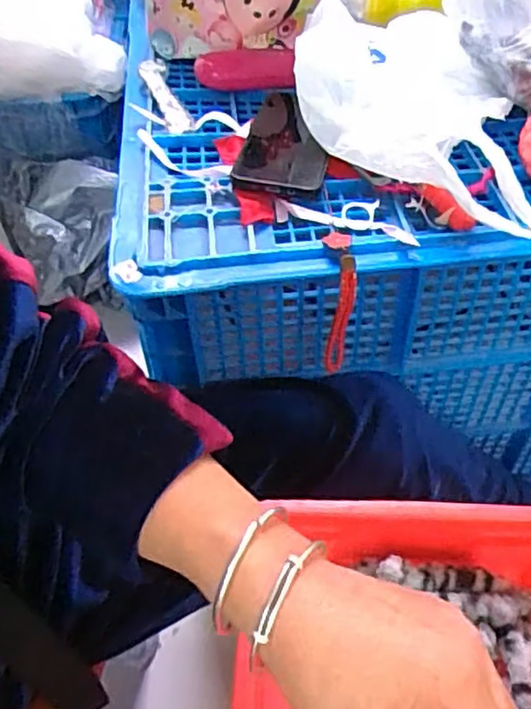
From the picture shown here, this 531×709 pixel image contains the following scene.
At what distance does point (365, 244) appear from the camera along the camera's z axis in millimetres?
507

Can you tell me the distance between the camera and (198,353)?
22.03 inches

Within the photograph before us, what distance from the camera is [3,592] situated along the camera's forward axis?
1.414 ft

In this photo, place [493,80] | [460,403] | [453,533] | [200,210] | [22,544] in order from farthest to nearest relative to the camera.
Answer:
[460,403]
[493,80]
[200,210]
[453,533]
[22,544]

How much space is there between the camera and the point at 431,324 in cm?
57.9

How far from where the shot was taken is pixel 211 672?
32.04 inches

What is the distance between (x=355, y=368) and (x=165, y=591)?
9.77 inches

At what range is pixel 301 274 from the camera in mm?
498

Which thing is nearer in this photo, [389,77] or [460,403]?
[389,77]

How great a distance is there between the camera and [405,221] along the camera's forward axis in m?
0.53

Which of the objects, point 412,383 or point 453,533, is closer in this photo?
point 453,533

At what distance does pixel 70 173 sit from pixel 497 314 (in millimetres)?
709

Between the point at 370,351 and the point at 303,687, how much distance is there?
1.154 feet

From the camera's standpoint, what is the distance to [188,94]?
2.163 feet

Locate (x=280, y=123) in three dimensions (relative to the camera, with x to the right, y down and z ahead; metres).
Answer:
(0.018, -0.273, 0.739)

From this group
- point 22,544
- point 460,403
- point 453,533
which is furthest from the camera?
point 460,403

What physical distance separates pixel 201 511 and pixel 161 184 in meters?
0.33

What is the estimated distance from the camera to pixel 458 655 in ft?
0.90

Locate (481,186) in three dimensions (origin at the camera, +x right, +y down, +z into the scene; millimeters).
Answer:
(187, -146, 533)

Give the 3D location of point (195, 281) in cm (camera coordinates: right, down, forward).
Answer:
(-5.3, -5.7, 49.6)

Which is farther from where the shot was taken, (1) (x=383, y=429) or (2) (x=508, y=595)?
(1) (x=383, y=429)

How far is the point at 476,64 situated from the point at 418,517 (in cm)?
42.6

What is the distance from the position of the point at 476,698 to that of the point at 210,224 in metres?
0.38
